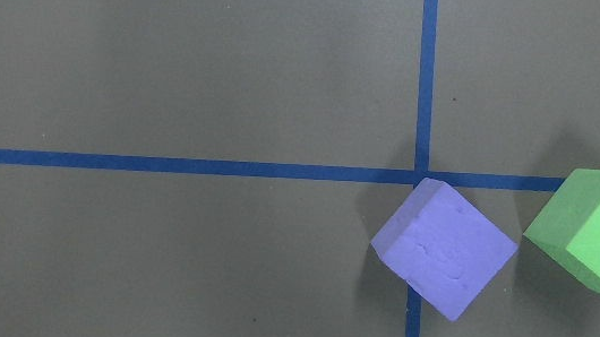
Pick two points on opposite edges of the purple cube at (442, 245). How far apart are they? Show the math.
Physical size ≈ 6.0 cm
Edges: (408, 284), (475, 208)
Apparent size = sqrt((475 - 408)^2 + (284 - 208)^2) = 101 px
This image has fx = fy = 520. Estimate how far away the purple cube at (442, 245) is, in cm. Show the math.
Distance = focal length * physical size / apparent size = 520 * 6.0 / 101 = 30.9 cm
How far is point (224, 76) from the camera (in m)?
0.363
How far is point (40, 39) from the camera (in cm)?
35.9
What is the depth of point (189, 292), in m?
0.360
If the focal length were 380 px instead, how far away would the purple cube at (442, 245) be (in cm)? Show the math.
Distance = focal length * physical size / apparent size = 380 * 6.0 / 101 = 22.6 cm
